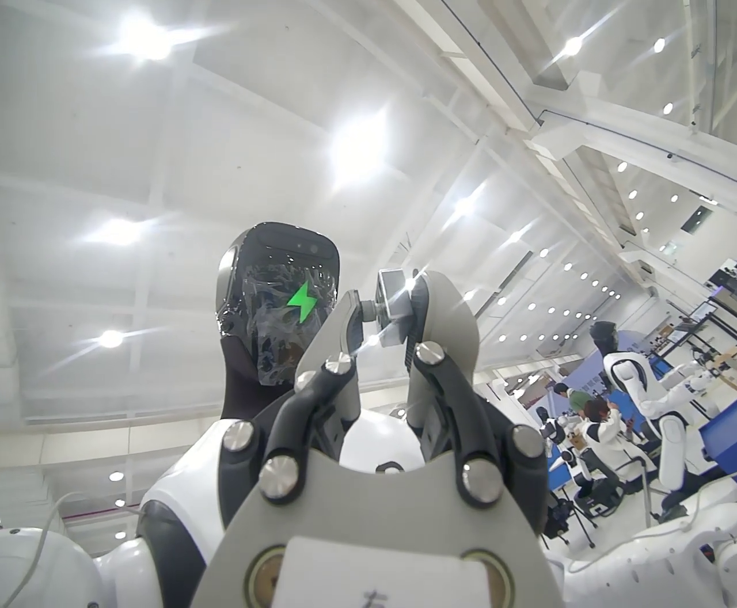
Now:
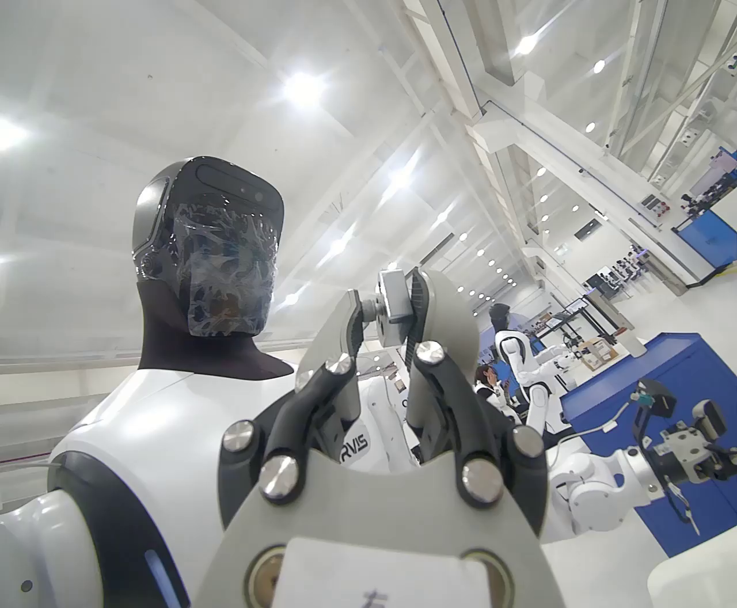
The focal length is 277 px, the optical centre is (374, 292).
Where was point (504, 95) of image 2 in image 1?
[559, 101]
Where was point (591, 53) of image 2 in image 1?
[647, 35]
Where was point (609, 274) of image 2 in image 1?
[735, 267]
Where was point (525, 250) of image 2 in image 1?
[623, 256]
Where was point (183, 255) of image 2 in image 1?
[251, 311]
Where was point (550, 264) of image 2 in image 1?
[658, 267]
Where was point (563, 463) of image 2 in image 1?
[707, 518]
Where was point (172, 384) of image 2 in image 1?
hidden
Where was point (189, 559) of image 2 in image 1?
out of view
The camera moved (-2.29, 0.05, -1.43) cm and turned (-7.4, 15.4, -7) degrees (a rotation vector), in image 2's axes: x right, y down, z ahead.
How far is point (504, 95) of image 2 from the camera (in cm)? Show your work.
Match in image 1: (559, 101)
Lens distortion: too large to triangulate
Depth ≈ 387.3 cm
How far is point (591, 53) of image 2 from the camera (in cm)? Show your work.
Match in image 1: (647, 35)
Lens distortion: too large to triangulate
Depth ≈ 389.0 cm
